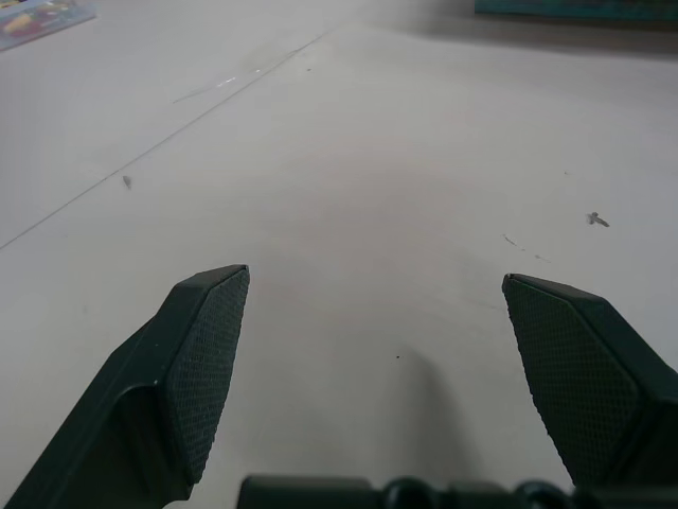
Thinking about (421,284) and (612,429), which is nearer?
(612,429)

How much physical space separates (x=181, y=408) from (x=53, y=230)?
5.92 inches

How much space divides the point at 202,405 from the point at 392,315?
0.07 metres

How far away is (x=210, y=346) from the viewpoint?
0.08 metres

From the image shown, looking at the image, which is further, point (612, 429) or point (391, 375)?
point (391, 375)

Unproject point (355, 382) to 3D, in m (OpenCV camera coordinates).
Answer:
(0.005, 0.035, 0.117)

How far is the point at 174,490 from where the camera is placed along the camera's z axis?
6.6 centimetres

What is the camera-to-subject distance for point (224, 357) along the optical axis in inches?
3.33

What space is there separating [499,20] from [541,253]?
184 mm

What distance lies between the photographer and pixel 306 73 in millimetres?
237

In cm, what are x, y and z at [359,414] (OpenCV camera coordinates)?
(0.6, 4.2, 11.2)

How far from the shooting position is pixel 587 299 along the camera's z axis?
0.250 ft

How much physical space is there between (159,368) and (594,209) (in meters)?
0.15

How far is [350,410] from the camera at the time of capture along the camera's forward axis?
0.11 m

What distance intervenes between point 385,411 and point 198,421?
0.188 feet

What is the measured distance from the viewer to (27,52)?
293mm

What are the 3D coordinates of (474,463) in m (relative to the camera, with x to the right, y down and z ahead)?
(0.034, 0.051, 0.101)

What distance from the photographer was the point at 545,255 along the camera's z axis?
0.14 m

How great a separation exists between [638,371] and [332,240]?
0.10 meters

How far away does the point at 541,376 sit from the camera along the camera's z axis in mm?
84

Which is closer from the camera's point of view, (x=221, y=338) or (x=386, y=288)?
(x=221, y=338)

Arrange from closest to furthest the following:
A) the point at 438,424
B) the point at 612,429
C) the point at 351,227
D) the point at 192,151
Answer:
1. the point at 612,429
2. the point at 438,424
3. the point at 351,227
4. the point at 192,151

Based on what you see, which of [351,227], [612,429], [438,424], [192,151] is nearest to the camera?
[612,429]
